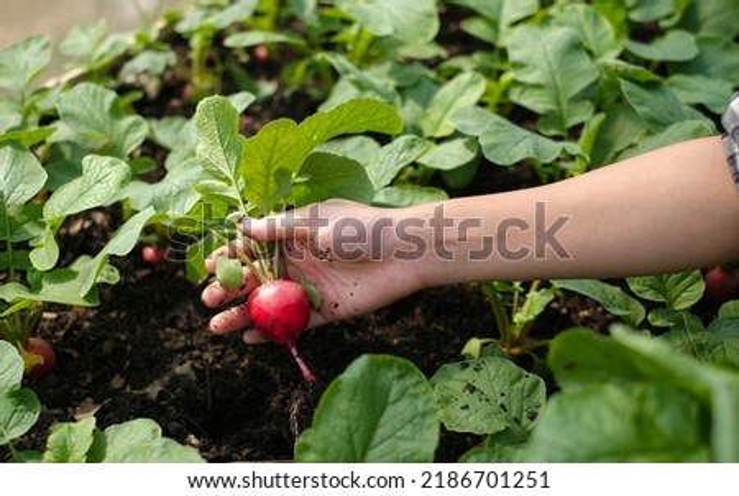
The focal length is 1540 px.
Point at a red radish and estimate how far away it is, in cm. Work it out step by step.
Pixel: (281, 316)
Endpoints: (266, 283), (311, 381)
Apparent span = √((311 - 266)² + (381 - 283)²) = 108 px
Actual span ≈ 7.5 cm
Depth = focal length · actual span / apparent span = 1540 · 7.5 / 108 = 106.9 cm
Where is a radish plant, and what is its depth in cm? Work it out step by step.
Pixel: (278, 189)
Endpoints: (252, 321), (291, 120)
Apparent span = √((291 - 252)² + (321 - 120)²) = 205 px
Actual span ≈ 14.3 cm
Depth = focal length · actual span / apparent span = 1540 · 14.3 / 205 = 107.4 cm
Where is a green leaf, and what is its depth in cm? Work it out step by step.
Pixel: (619, 426)
Endpoints: (534, 431), (702, 422)
Apparent span = √((702 - 534)² + (431 - 422)²) = 168 px
Actual span ≈ 8.6 cm
Depth = focal length · actual span / apparent span = 1540 · 8.6 / 168 = 78.8 cm
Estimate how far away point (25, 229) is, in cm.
112.0
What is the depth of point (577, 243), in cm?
103.3
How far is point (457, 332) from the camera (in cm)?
117.4
